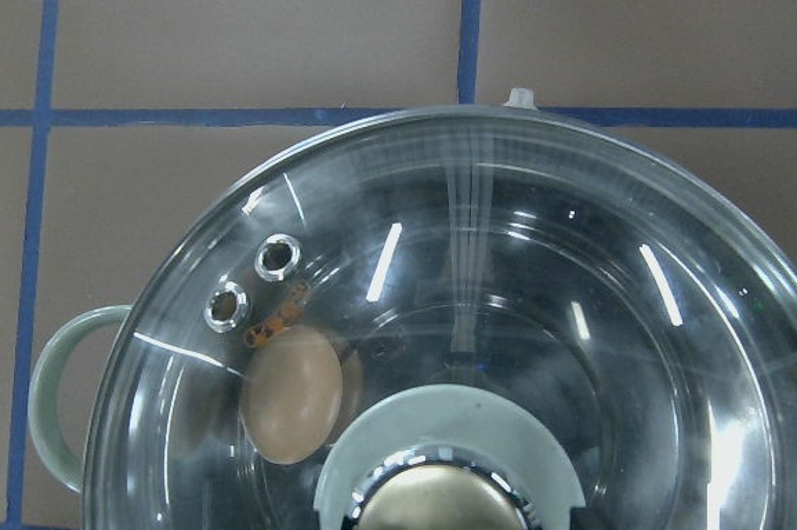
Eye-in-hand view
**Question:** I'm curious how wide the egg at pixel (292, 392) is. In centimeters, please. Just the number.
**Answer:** 4.2

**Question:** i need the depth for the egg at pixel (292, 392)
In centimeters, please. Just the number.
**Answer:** 26.5

